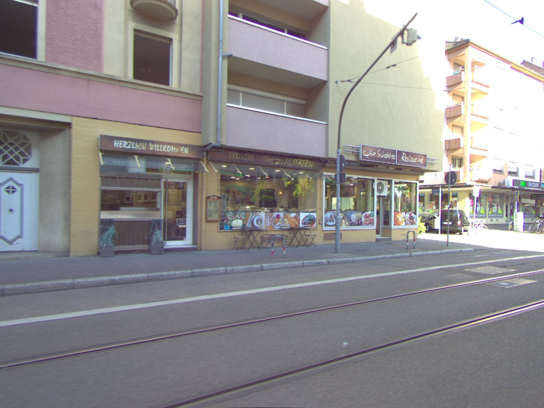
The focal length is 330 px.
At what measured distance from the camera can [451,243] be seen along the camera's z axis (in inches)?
581

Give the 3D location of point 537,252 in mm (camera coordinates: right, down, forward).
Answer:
(9758, 1715, 12518)

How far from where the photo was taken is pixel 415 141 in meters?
15.7

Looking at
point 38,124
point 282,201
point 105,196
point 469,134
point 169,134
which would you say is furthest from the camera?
point 469,134

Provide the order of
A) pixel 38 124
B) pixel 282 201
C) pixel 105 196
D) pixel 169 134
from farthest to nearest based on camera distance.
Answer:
1. pixel 282 201
2. pixel 105 196
3. pixel 169 134
4. pixel 38 124

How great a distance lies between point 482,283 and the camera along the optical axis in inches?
275

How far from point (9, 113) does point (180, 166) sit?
5577 mm

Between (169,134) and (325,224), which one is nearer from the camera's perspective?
(169,134)

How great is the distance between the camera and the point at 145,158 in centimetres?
1048

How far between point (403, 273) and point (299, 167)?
6131 mm

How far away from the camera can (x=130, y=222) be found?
9.89 meters

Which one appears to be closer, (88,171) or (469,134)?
(88,171)

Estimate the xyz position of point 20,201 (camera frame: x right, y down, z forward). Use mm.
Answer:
(-6983, -70, 9161)

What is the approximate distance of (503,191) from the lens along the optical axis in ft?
111

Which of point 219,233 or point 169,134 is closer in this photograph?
point 169,134

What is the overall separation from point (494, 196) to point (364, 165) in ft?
85.6

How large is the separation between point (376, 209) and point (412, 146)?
10.6 feet

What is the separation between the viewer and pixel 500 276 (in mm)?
7737

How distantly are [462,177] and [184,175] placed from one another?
27146 mm

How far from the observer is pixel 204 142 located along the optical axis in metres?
10.8

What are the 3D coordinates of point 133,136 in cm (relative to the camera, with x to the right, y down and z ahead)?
(-406, -190, 977)

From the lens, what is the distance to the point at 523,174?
36.4 meters

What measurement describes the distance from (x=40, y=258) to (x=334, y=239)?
8.64 m
